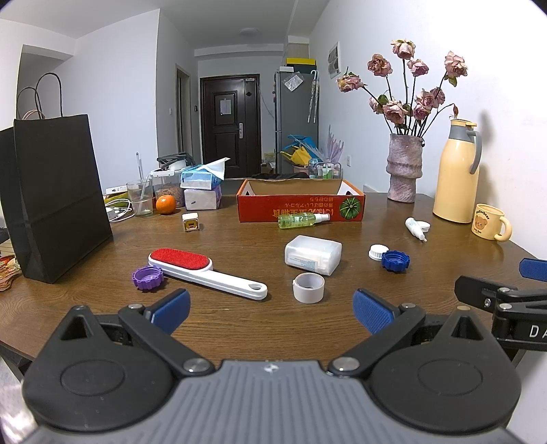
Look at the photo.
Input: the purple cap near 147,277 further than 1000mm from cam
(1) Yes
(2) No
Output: (2) No
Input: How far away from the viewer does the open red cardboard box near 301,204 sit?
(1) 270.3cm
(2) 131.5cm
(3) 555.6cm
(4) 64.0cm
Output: (4) 64.0cm
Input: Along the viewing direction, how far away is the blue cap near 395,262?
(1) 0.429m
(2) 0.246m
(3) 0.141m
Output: (1) 0.429m
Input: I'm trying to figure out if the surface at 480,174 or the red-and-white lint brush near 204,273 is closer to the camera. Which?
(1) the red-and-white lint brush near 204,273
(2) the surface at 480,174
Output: (1) the red-and-white lint brush near 204,273
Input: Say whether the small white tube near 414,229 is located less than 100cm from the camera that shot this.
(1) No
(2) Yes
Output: (2) Yes
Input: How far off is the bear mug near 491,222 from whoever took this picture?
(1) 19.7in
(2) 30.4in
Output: (1) 19.7in
